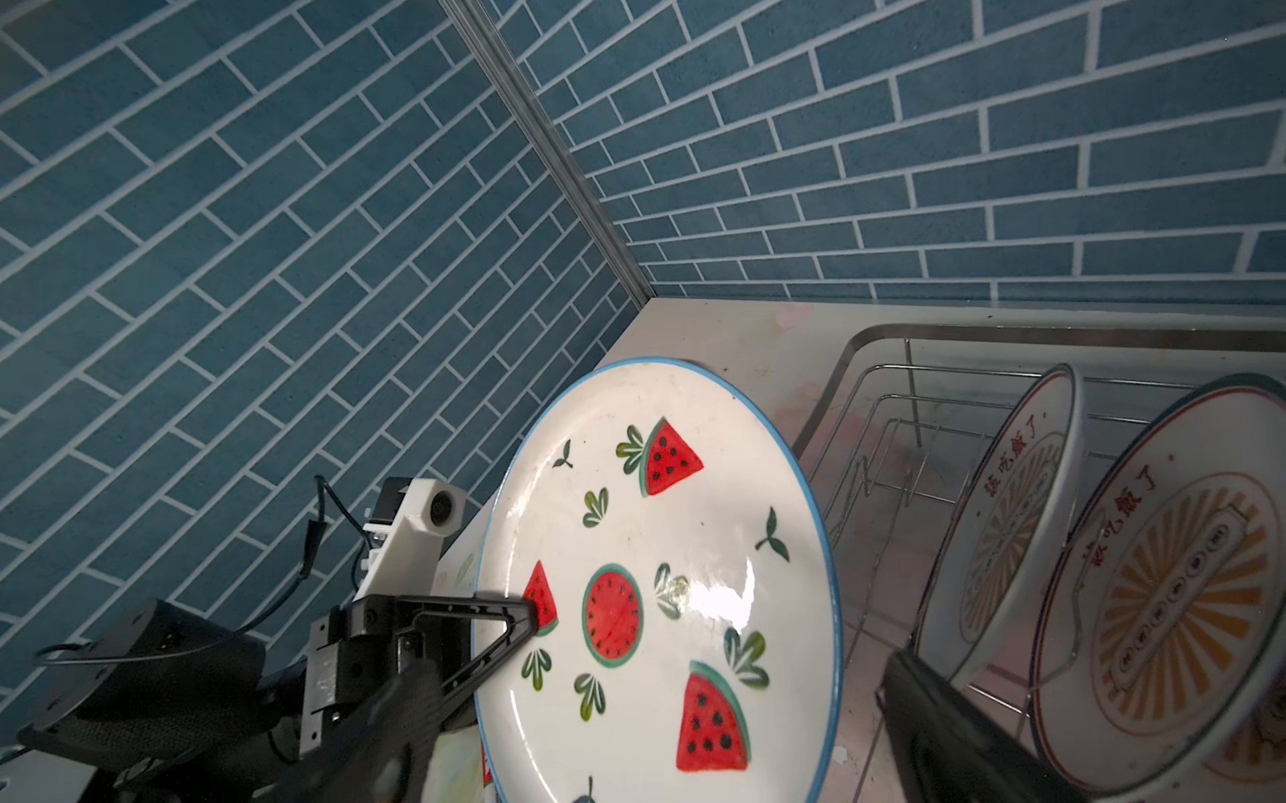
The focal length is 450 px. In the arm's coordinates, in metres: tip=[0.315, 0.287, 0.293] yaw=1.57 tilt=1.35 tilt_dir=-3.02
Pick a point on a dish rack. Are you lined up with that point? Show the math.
Dish rack: pixel (908, 419)
Spot straight below the gripper: (771, 769)
Gap right in the picture ≈ 0.125 m
Gap up in the picture ≈ 0.278 m
Picture right, in the arm's axes = (cos(yaw), sin(yaw)) = (cos(1.57), sin(1.57)) = (0.001, 1.000)
Picture up, in the arm's axes = (-sin(yaw), cos(yaw)) = (-1.000, 0.001)
Move = gap right × picture right + gap up × picture up = 0.125 × (0.001, 1.000) + 0.278 × (-1.000, 0.001) = (-0.278, 0.125) m
New position = tip + move = (0.315, 0.287) + (-0.278, 0.125) = (0.037, 0.412) m
Length of the move = √((-0.278)² + 0.125²) = 0.305 m
Lined up (within 0.02 m)? 0.305 ≥ 0.02, so no
